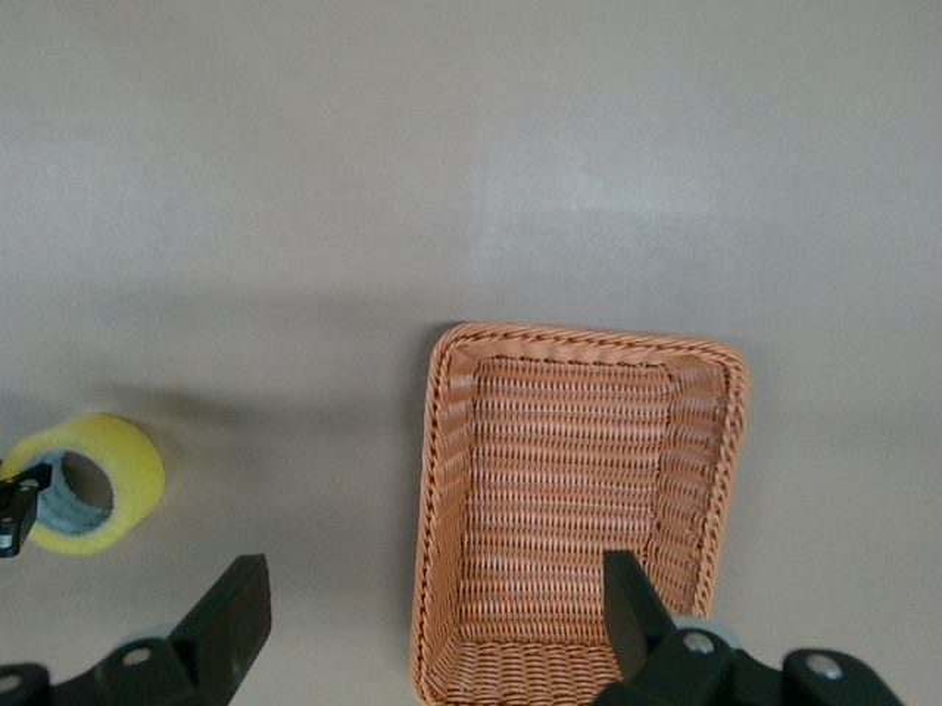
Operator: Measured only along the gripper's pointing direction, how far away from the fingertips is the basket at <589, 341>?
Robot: Approximately 26.7 centimeters
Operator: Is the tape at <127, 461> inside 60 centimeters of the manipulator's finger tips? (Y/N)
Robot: Y
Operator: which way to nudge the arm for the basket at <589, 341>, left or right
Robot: Right
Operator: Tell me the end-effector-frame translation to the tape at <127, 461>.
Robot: 26.8 centimeters to the left, 6.0 centimeters down and 29.2 centimeters forward
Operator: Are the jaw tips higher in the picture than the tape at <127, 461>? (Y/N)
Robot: N
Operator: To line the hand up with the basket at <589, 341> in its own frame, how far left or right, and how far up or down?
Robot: 9.9 centimeters to the right and 3.9 centimeters up
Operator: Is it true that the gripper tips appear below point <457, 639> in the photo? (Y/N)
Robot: N
